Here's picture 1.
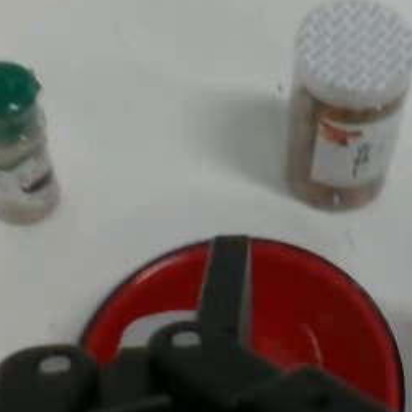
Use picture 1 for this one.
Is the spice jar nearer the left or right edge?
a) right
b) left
a) right
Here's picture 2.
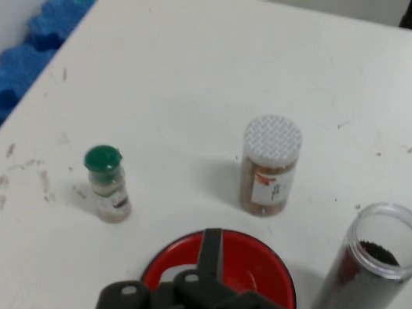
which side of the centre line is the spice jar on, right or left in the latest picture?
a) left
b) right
b) right
